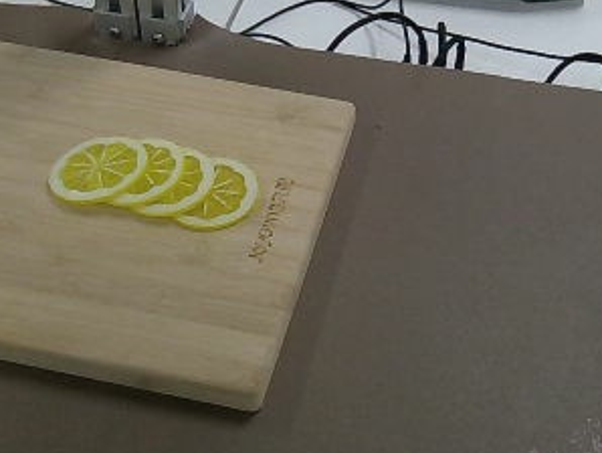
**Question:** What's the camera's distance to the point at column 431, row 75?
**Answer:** 67.6 centimetres

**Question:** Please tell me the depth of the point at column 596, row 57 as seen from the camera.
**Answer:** 75.9 centimetres

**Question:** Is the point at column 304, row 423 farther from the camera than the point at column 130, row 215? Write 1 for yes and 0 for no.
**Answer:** 0

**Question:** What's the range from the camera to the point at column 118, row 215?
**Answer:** 55.3 centimetres

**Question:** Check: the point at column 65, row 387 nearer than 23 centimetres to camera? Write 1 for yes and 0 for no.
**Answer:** 0

